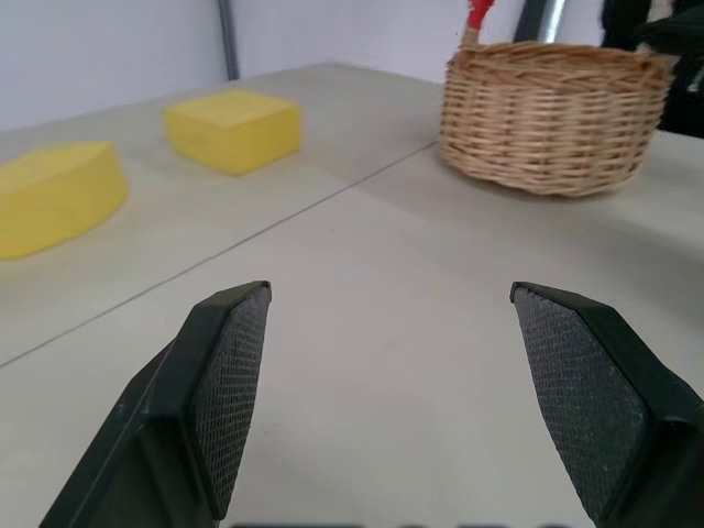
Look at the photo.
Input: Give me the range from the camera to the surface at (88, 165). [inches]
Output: Around 12.9 inches
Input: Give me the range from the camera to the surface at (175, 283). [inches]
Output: Around 11.2 inches
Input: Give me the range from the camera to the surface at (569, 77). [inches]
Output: Around 12.9 inches
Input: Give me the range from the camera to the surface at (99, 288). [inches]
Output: Around 11.1 inches
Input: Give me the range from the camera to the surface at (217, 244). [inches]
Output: Around 12.6 inches
